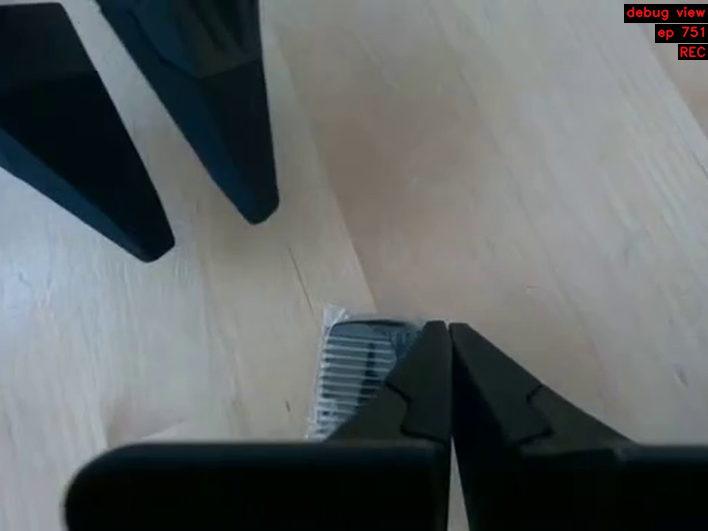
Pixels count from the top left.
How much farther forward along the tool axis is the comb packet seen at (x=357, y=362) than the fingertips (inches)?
0.6 inches.

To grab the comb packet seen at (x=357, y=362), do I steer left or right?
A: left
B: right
A

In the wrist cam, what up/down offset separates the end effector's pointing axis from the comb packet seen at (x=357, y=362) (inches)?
Down by 0.6 inches.

